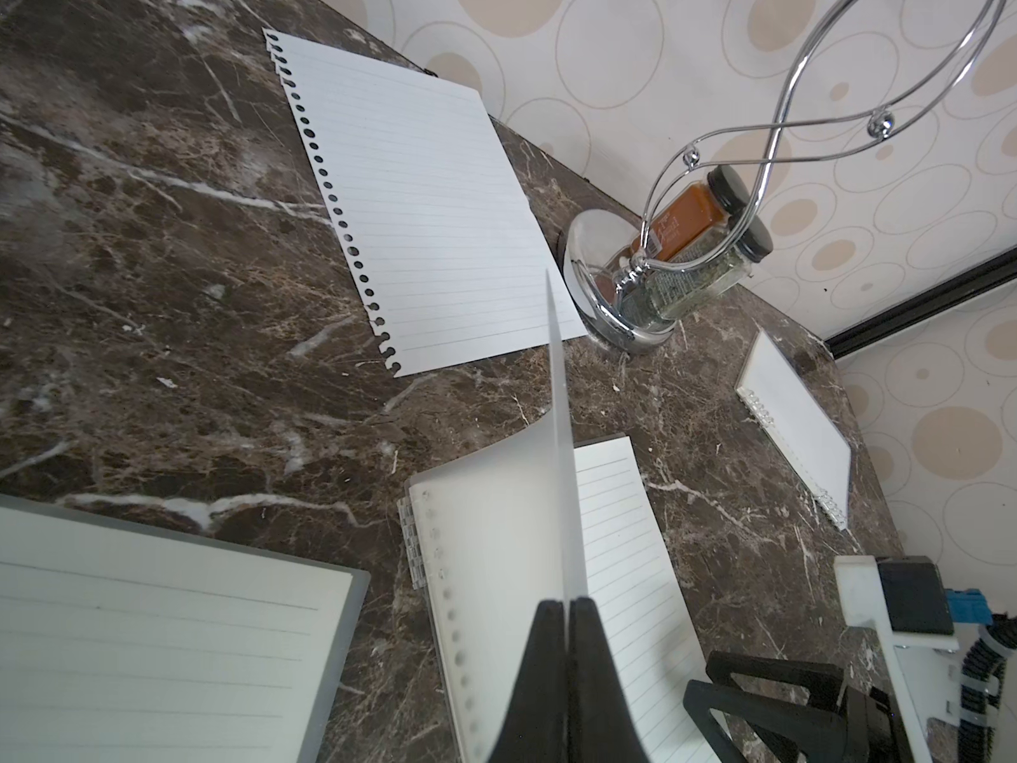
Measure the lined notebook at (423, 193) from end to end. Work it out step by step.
Actual size ≈ 25.1 cm
Opposite edges: (369, 58), (489, 356)
Size in the image = √((489 - 369)² + (356 - 58)²) = 321 px
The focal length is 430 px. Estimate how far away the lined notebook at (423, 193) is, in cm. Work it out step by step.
Depth = focal length × actual size / size in the image = 430 × 25.1 / 321 = 33.6 cm
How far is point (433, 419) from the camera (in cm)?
25.7
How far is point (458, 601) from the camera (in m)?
0.217
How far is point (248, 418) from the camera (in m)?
0.201
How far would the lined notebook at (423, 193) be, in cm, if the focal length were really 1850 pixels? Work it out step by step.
Depth = focal length × actual size / size in the image = 1850 × 25.1 / 321 = 144.7 cm
